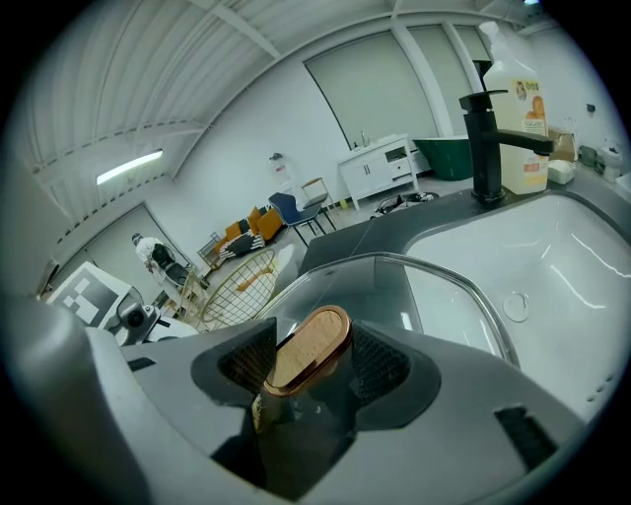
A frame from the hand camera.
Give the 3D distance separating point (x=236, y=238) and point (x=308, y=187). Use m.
Around 2.134 m, point to point.
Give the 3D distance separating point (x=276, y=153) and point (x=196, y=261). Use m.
Around 3.491 m, point to point.
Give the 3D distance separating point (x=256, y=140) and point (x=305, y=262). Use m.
Around 3.063 m, point to point.
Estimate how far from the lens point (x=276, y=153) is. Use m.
I'd estimate 2.310 m.
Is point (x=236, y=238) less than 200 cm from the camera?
No.
